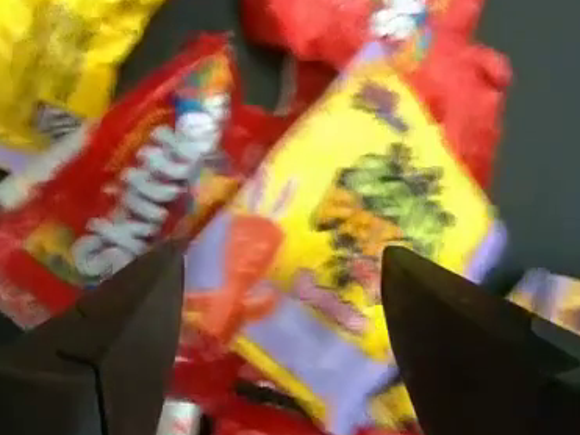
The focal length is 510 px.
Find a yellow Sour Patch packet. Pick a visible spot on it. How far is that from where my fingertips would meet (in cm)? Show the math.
Where the fingertips would meet: pixel (292, 261), depth ≈ 10.9 cm
Yellow Sour Patch packet: pixel (360, 186), depth ≈ 12.7 cm
Ahead = object depth - fingertip depth = 12.7 - 10.9 = 1.8 cm
Right of the fingertips ≈ 1.9 cm
Down from the fingertips ≈ -1.5 cm
Distance = sqrt(ahead^2 + right^2 + down^2) = sqrt(1.8^2 + 1.9^2 + (-1.5)^2) = 3.0 cm
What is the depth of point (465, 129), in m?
0.157
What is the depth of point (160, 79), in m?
0.124
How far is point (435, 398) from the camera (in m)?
0.082
